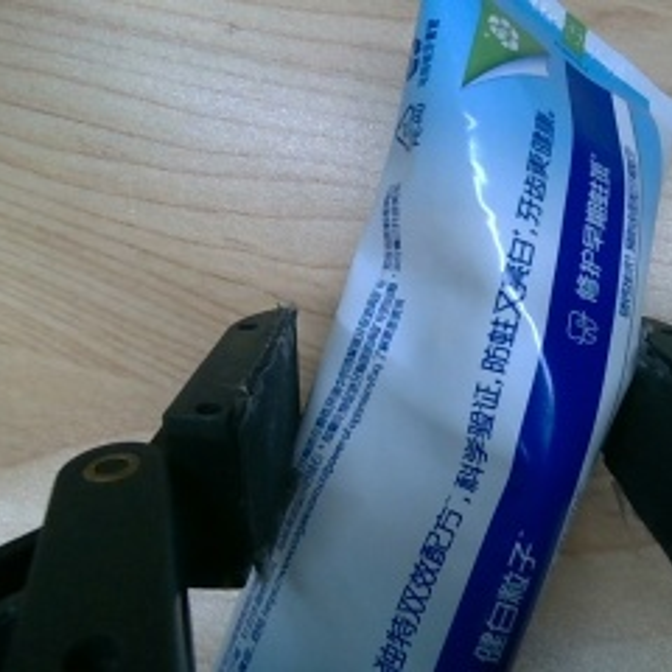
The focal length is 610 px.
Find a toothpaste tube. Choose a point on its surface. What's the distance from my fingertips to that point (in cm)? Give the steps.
Where the fingertips would meet: at (450, 371), depth: about 11.2 cm
Toothpaste tube: at (480, 359), depth: about 7.2 cm
Forward = object depth - fingertip depth = 7.2 - 11.2 = -4.0 cm
Right of the fingertips: about 0.0 cm
Down from the fingertips: about -0.4 cm
Straight-line distance = sqrt(forward^2 + right^2 + down^2) = sqrt((-4.0)^2 + 0.0^2 + (-0.4)^2) = 4.0 cm
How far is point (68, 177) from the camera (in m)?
0.117
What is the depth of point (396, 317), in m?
0.076
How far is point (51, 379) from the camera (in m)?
0.114
